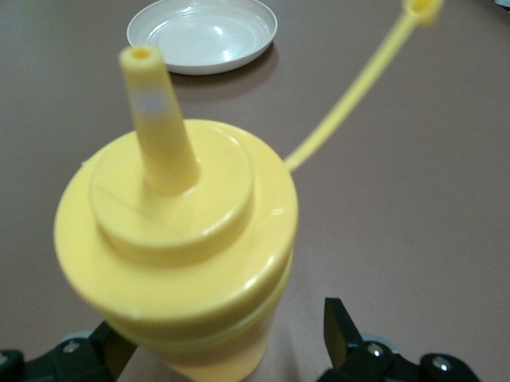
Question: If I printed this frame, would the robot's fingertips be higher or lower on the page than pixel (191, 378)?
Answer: higher

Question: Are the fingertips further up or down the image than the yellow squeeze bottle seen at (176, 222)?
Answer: down

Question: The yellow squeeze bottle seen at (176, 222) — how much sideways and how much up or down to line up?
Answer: 1.1 cm to the left, then 6.1 cm up

